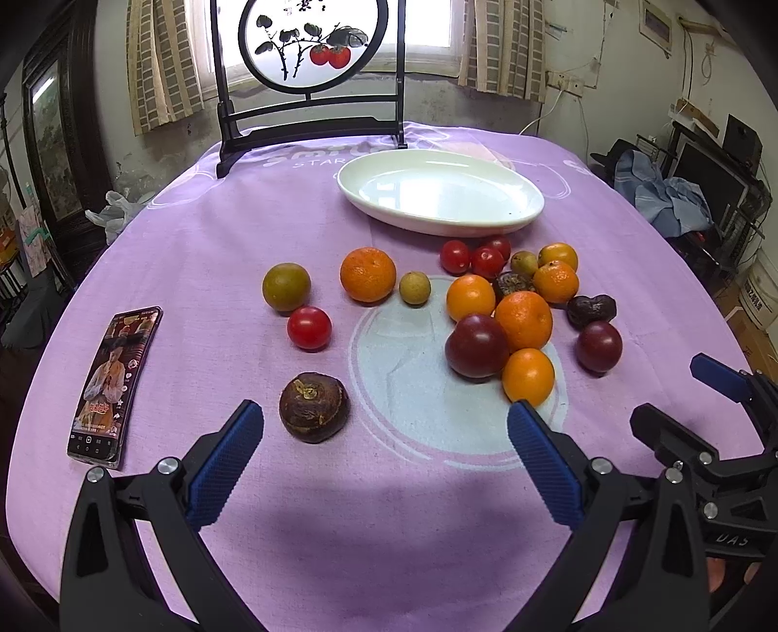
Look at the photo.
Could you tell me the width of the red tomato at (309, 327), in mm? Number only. 31
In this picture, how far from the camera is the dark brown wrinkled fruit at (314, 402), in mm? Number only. 158
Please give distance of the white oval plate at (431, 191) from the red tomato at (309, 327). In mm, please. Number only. 264
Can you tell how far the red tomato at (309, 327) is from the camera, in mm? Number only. 194
